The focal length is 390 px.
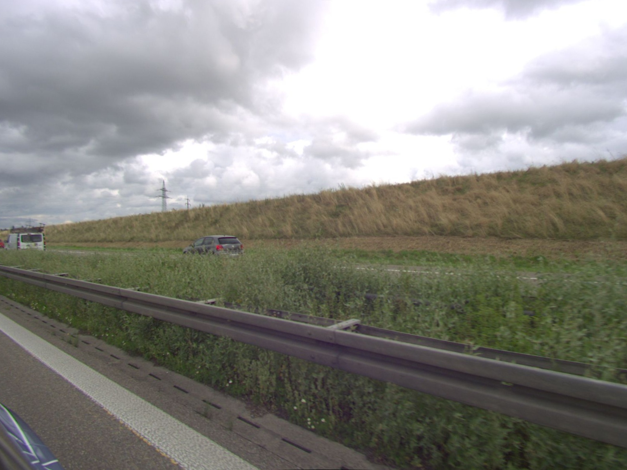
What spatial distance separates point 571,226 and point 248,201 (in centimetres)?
3440

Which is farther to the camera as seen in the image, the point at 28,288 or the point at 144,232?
the point at 144,232

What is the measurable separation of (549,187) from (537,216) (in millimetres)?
2917

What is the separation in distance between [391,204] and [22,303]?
936 inches

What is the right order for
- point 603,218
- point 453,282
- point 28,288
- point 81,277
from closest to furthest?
point 453,282, point 81,277, point 28,288, point 603,218

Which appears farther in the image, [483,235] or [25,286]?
[483,235]

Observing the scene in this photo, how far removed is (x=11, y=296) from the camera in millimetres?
10265

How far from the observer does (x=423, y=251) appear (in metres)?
22.6

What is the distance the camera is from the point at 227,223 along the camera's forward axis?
42.2 m

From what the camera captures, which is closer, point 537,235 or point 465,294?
point 465,294

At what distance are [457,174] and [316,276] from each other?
2600cm

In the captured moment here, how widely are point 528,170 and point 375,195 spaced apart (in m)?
11.2

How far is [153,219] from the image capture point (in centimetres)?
5934

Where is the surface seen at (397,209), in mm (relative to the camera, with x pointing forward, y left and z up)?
(27039, -5909, 1712)

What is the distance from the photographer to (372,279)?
16.3 ft

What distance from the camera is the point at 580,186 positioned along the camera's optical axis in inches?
841

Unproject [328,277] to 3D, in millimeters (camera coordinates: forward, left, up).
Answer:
(4998, -204, -531)

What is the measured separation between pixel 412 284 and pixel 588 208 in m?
19.4

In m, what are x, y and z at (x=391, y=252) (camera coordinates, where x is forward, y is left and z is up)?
(23.84, -4.80, -1.05)

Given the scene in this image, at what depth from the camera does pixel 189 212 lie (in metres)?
54.8

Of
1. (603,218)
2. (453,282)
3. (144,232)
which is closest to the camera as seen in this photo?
(453,282)

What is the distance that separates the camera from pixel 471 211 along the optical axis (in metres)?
23.4

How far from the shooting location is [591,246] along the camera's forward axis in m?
17.6
